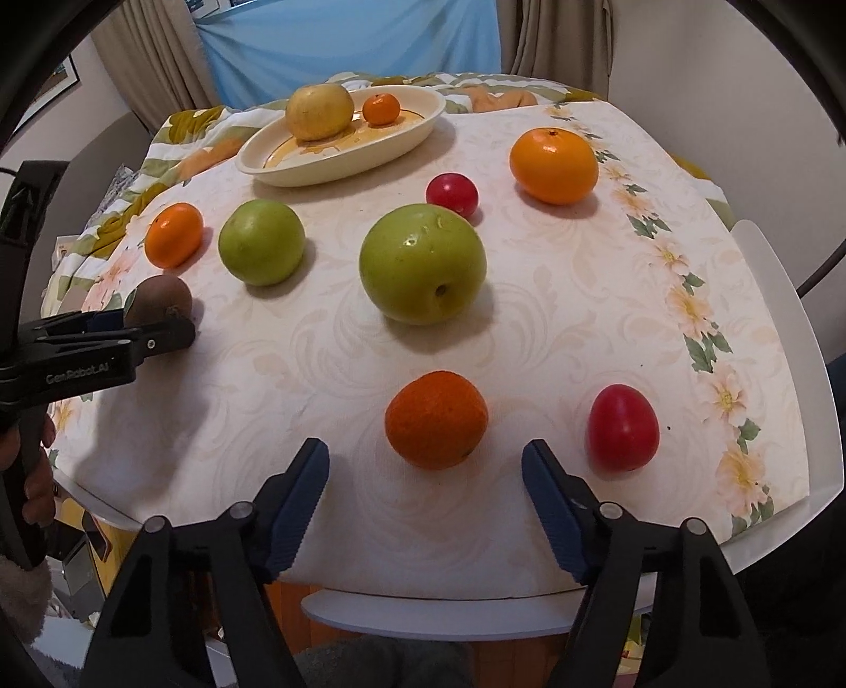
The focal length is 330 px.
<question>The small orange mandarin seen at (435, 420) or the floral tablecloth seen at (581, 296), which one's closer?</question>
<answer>The small orange mandarin</answer>
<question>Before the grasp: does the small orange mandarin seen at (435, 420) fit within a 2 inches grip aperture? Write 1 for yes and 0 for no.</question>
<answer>1</answer>
